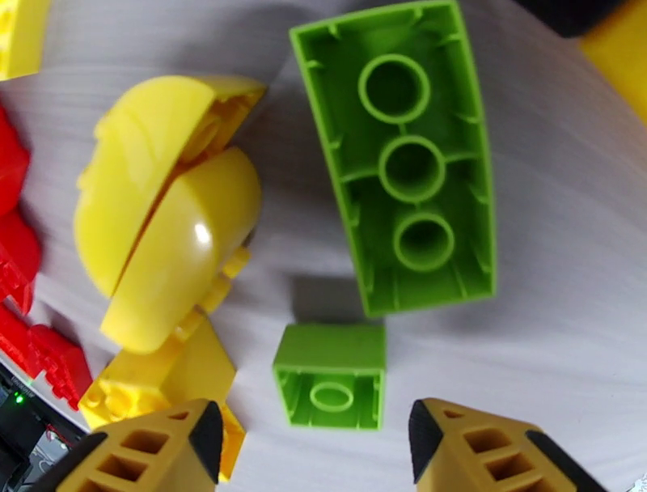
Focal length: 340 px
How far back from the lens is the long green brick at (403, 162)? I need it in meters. ~0.075 meters
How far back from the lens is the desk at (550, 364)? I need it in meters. ~0.107 meters
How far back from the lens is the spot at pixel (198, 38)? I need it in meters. ~0.073 meters
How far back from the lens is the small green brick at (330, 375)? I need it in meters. ~0.095 meters
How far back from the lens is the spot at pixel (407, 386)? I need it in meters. ~0.120 meters
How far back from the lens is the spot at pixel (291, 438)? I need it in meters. ~0.149 meters
